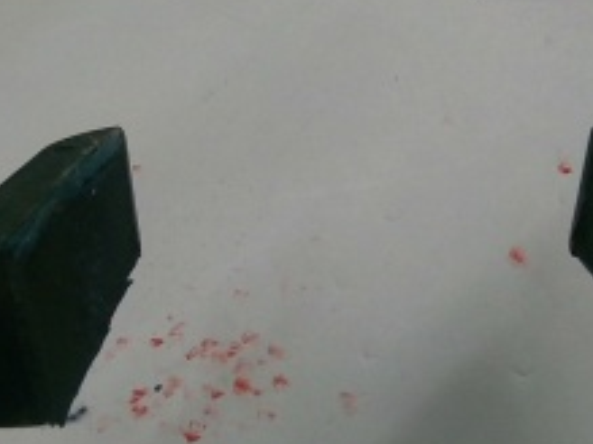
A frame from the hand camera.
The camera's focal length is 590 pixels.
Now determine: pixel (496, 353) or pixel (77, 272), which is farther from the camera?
pixel (496, 353)
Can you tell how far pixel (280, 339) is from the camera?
~15.4 centimetres
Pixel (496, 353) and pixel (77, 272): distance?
~9.3 centimetres
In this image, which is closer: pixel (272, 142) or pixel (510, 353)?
pixel (510, 353)
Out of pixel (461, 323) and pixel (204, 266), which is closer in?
pixel (461, 323)
